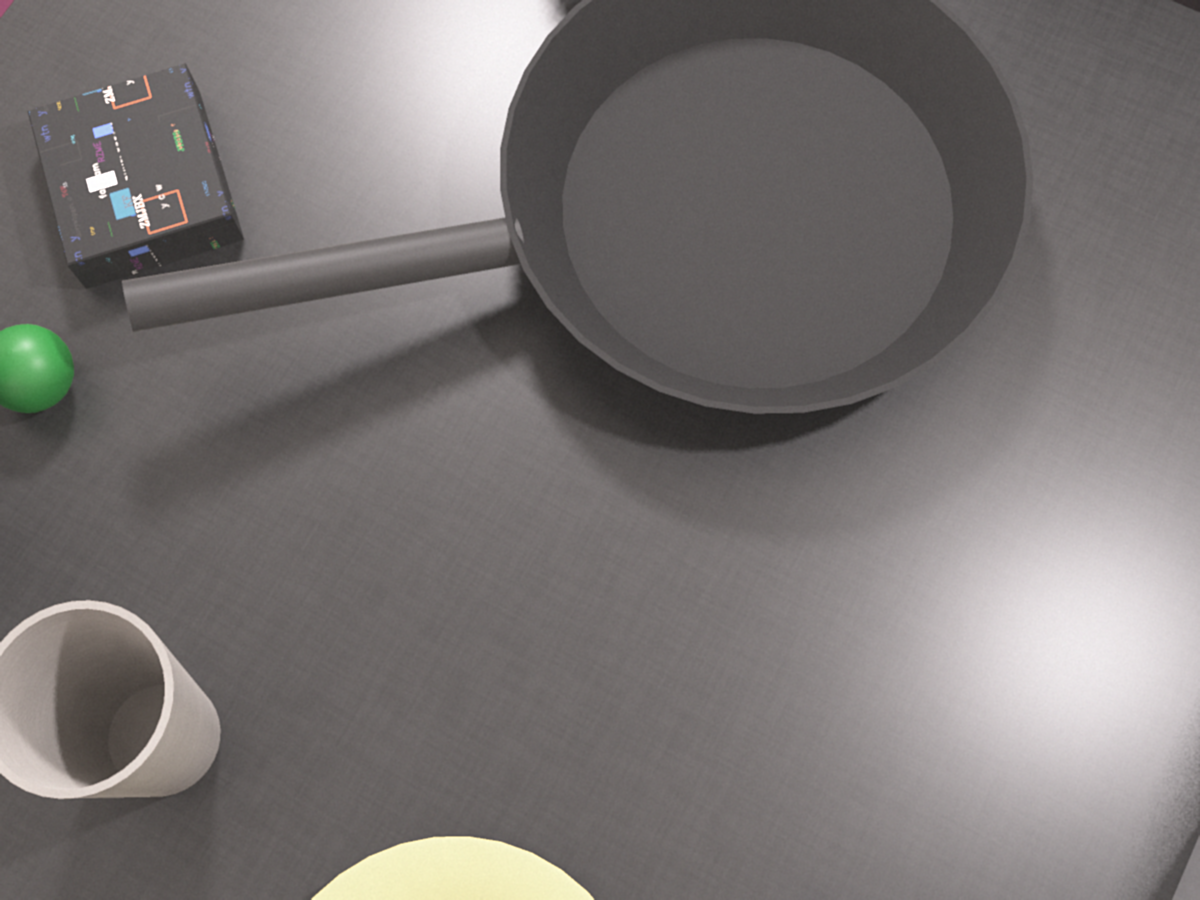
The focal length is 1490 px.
please estimate depth for the ball at (33, 368)
Answer:
65.4cm
Let me know the depth of the box at (134, 176).
Answer:
69.4cm
How far is the cup at (99, 707) from where the picture was taken?
Answer:
62.3cm
